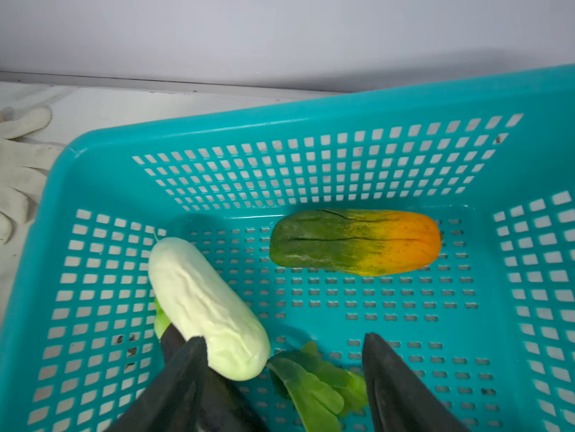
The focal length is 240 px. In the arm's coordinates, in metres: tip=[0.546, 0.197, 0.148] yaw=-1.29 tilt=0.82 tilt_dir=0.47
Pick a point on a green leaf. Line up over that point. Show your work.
Green leaf: pixel (317, 382)
Going straight down, the gripper lands at: (308, 321)
Gap right in the picture ≈ 0.007 m
Gap up in the picture ≈ -0.038 m
Picture right, in the arm's axes = (cos(yaw), sin(yaw)) = (cos(-1.29), sin(-1.29)) = (0.277, -0.961)
Picture up, in the arm's axes = (-sin(yaw), cos(yaw)) = (0.961, 0.277)
Move = gap right · picture right + gap up · picture up = 0.007 · (0.277, -0.961) + (-0.038) · (0.961, 0.277) = (-0.035, -0.017) m
Target = tip + move = (0.546, 0.197) + (-0.035, -0.017) = (0.511, 0.180) m
Length of the move = √((-0.035)² + (-0.017)²) = 0.039 m
Lined up before the move (within 0.02 m)? 0.039 ≥ 0.02, so no
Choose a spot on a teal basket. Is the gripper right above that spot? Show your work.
Teal basket: pixel (277, 123)
Going straight down, the gripper lands at: (308, 321)
Gap right in the picture ≈ -0.004 m
Gap up in the picture ≈ 0.110 m
Picture right, in the arm's axes = (cos(yaw), sin(yaw)) = (cos(-1.29), sin(-1.29)) = (0.277, -0.961)
Picture up, in the arm's axes = (-sin(yaw), cos(yaw)) = (0.961, 0.277)
Move = gap right · picture right + gap up · picture up = -0.004 · (0.277, -0.961) + 0.110 · (0.961, 0.277) = (0.105, 0.034) m
Target = tip + move = (0.546, 0.197) + (0.105, 0.034) = (0.651, 0.231) m
Length of the move = √(0.105² + 0.034²) = 0.110 m
Lined up (within 0.02 m)? 0.110 ≥ 0.02, so no
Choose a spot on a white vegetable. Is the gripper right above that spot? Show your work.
White vegetable: pixel (205, 306)
Going straight down, the gripper lands at: (308, 321)
Gap right in the picture ≈ -0.070 m
Gap up in the picture ≈ 0.012 m
Picture right, in the arm's axes = (cos(yaw), sin(yaw)) = (cos(-1.29), sin(-1.29)) = (0.277, -0.961)
Picture up, in the arm's axes = (-sin(yaw), cos(yaw)) = (0.961, 0.277)
Move = gap right · picture right + gap up · picture up = -0.070 · (0.277, -0.961) + 0.012 · (0.961, 0.277) = (-0.008, 0.071) m
Target = tip + move = (0.546, 0.197) + (-0.008, 0.071) = (0.538, 0.268) m
Length of the move = √((-0.008)² + 0.071²) = 0.071 m
Lined up (within 0.02 m)? 0.071 ≥ 0.02, so no
